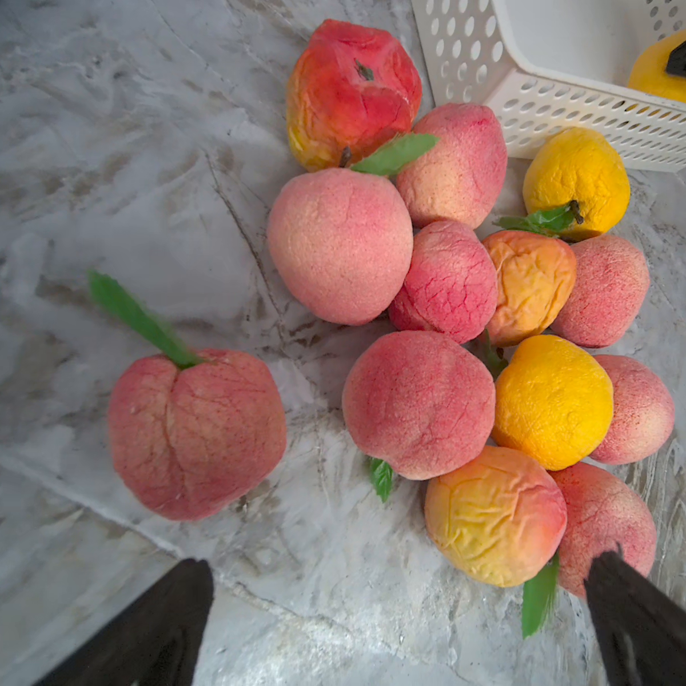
Prompt: Which vertical direction in the frame moves the gripper toward the white basket near <544, 96>?
Response: Up

Prompt: Gripper fingertips to the peach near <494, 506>, straight line: at most 0.06 m?
Response: No

Prompt: Looking at this image, would you say the white basket near <544, 96> sits to the right of the gripper?
Response: Yes

